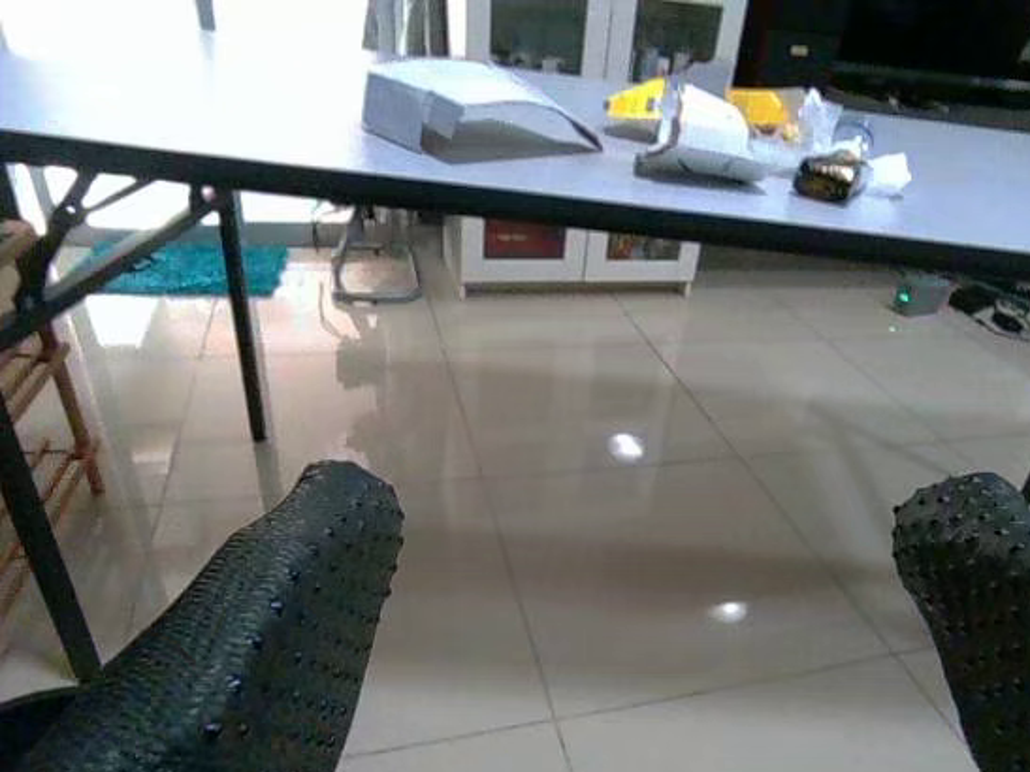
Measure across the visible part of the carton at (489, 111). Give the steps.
True span: about 17.9 cm
Edge pixels: (362, 111), (563, 111)
Apparent span = 563 - 362 = 201 px
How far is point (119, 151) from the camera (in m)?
0.591
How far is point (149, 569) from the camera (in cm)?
111.7
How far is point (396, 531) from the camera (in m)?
0.108
